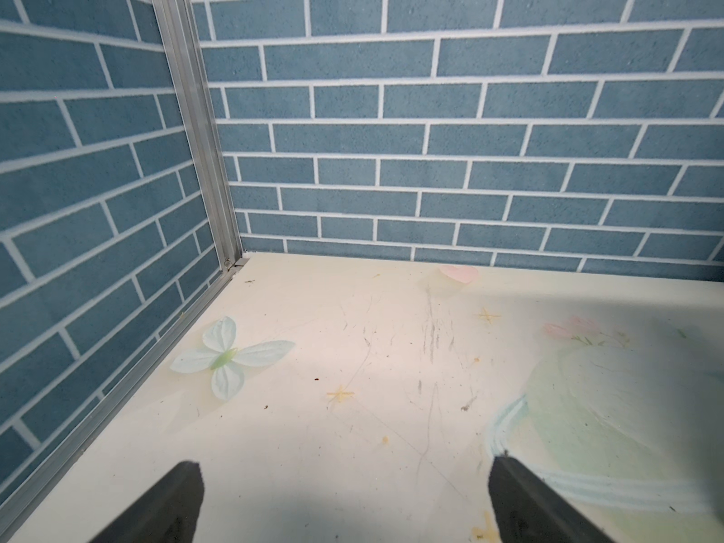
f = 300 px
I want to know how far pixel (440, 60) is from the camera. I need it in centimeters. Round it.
Its depth is about 38 cm.
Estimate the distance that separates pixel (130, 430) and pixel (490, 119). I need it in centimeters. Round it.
That's roughly 49 cm.
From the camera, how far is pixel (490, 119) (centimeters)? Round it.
About 40 cm from the camera.
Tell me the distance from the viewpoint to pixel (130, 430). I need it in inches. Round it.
Close to 9 in.
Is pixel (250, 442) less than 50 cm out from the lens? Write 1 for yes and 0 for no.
1
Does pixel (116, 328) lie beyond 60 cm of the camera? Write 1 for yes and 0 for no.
0
